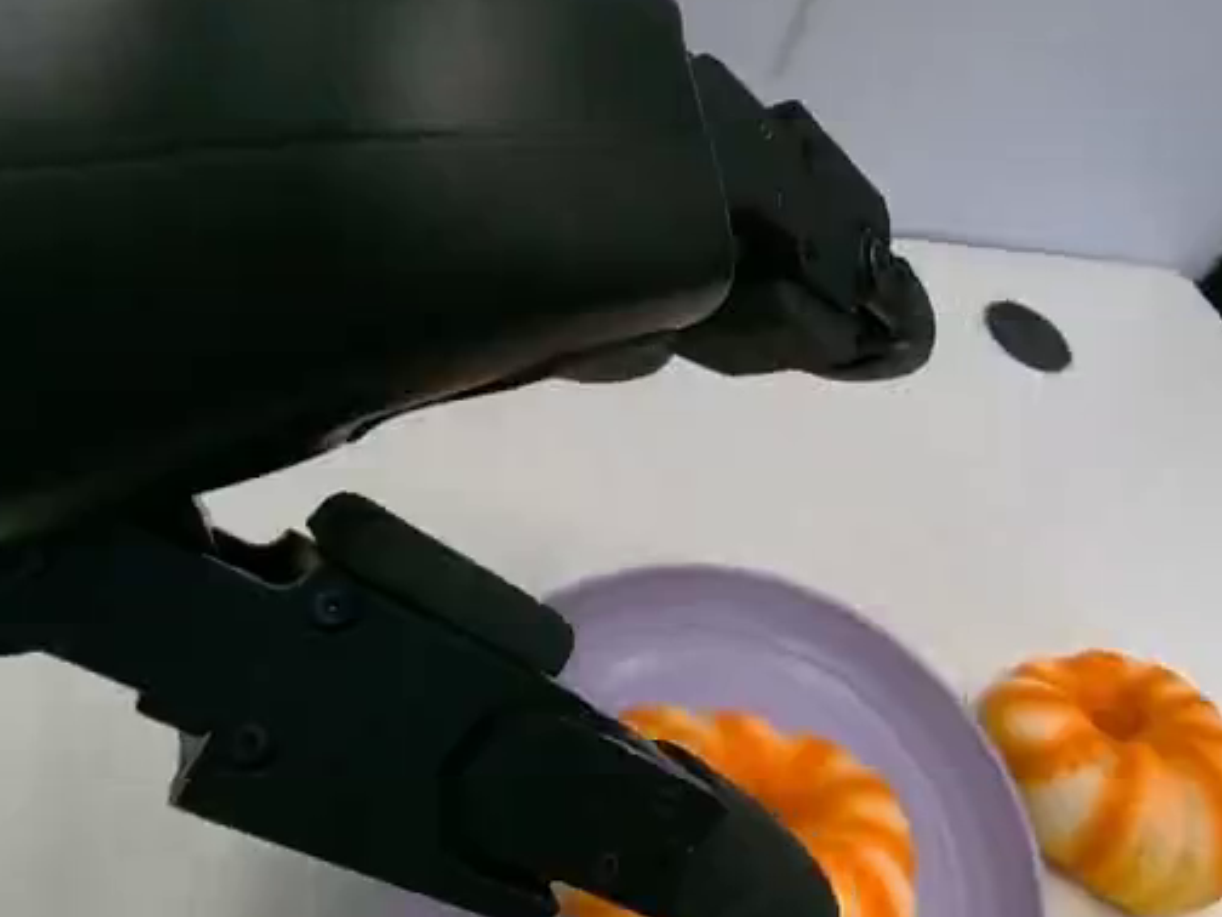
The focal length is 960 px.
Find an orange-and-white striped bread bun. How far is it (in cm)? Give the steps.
Pixel: (1131, 765)
Edge pixels: (1078, 655), (1196, 908)
Apparent size = sqrt((1196 - 1078)**2 + (908 - 655)**2) = 279 px
True size ~ 9.9 cm
Distance = focal length * true size / apparent size = 960 * 9.9 / 279 = 34.1 cm
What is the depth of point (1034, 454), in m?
0.48
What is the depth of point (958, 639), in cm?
39.3
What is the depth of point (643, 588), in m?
0.33
